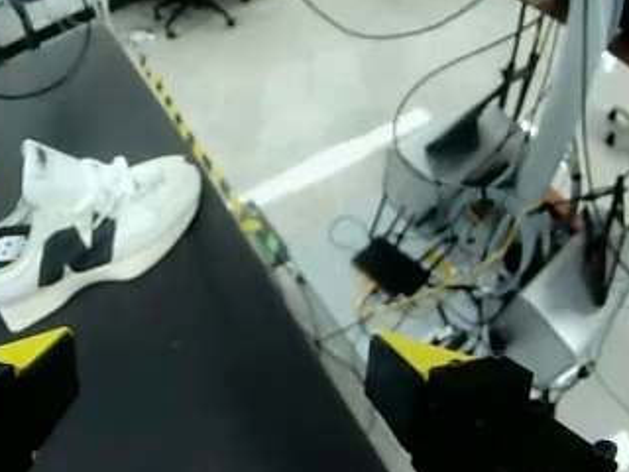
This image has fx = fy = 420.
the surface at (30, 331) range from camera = 36.7 centimeters
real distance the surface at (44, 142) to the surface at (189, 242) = 36.0 centimeters
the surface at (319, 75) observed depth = 196.0 centimeters
